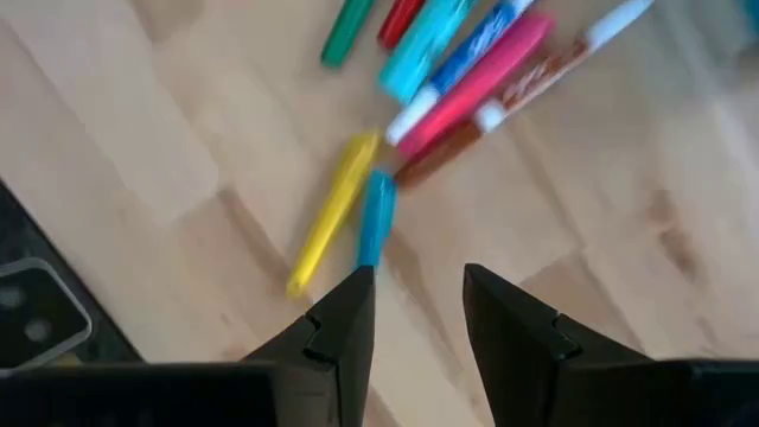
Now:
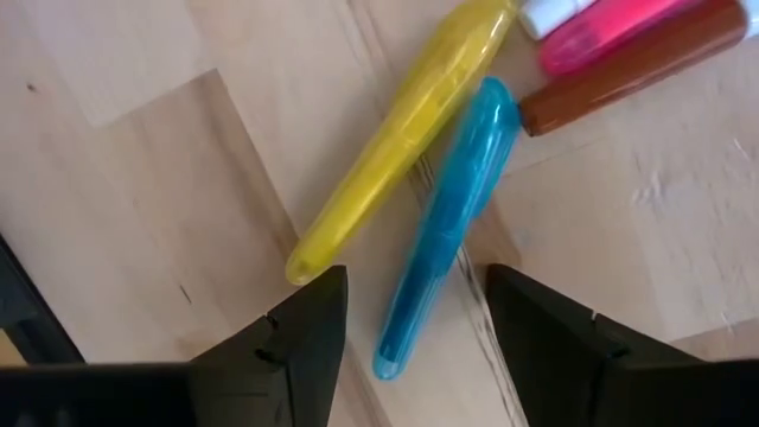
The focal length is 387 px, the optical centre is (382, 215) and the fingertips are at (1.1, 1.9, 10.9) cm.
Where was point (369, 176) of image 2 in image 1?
[324, 224]
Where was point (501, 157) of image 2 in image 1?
[390, 205]
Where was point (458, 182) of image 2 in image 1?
[371, 220]
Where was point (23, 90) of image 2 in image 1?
[116, 213]
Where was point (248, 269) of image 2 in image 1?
[262, 296]
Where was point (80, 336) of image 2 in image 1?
[155, 357]
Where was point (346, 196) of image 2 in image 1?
[315, 237]
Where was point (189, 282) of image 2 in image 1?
[226, 311]
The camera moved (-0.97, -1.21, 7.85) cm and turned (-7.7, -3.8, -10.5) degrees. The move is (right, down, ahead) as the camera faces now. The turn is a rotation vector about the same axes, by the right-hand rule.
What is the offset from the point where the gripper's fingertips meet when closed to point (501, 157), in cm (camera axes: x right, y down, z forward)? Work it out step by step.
Same point in image 1: (390, 205)
Lens distortion: small
With the camera's turn undone = (390, 205) rotated by (7.7, 3.8, 10.5) degrees = (422, 157)
Disparity in x = 422 - 501 = -79 px
Pixels from centre = 422 - 382 = 40 px
Depth = (focal length × move right - pixels from centre × move ahead) / disparity = (387 × (-0.97) - 40 × 7.85) / (-79) = (-375.39 - 314) / (-79) = -689.39 / (-79) = 8.7 cm
Right of the camera = (x - centre x) × depth / focal length = (501 - 382) × 8.7 / 387 = 2.7 cm
Down from the camera = (y - centre y) × depth / focal length = (157 - 215) × 8.7 / 387 = -1.3 cm
From the fingertips = (right, down, depth) - fingertips = (2.7, -1.3, 8.7) - (1.1, 1.9, 10.9) = (1.6, -3.2, -2.2) cm
Between the fingers? no
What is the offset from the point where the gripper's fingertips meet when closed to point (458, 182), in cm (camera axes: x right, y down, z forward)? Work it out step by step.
Same point in image 1: (371, 220)
Lens distortion: small
With the camera's turn undone = (371, 220) rotated by (7.7, 3.8, 10.5) degrees = (401, 168)
Disparity in x = 401 - 458 = -57 px
Pixels from centre = 401 - 382 = 19 px
Depth = (focal length × move right - pixels from centre × move ahead) / disparity = (387 × (-0.97) - 19 × 7.85) / (-57) = (-375.39 - 149.15) / (-57) = -524.54 / (-57) = 9.2 cm
Right of the camera = (x - centre x) × depth / focal length = (458 - 382) × 9.2 / 387 = 1.8 cm
Down from the camera = (y - centre y) × depth / focal length = (182 - 215) × 9.2 / 387 = -0.8 cm
From the fingertips = (right, down, depth) - fingertips = (1.8, -0.8, 9.2) - (1.1, 1.9, 10.9) = (0.7, -2.7, -1.7) cm
Between the fingers? no
